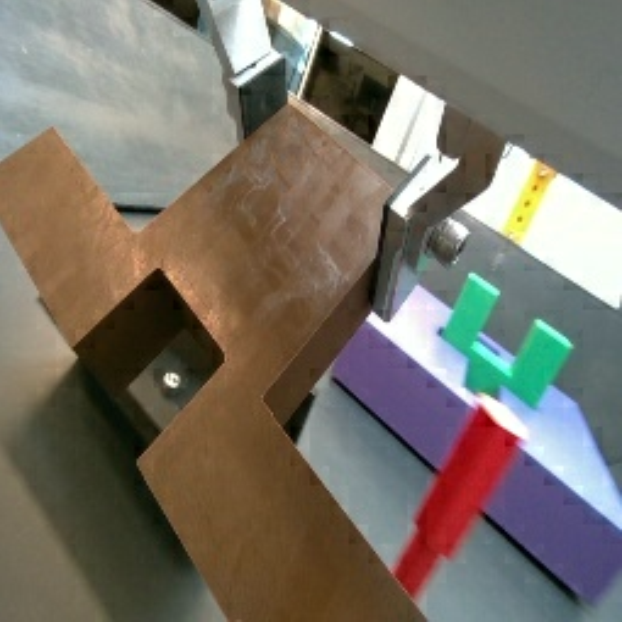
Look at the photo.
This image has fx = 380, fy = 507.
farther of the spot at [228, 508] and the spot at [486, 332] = spot at [486, 332]
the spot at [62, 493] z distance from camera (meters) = 0.159
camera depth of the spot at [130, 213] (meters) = 0.387
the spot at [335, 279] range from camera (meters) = 0.111
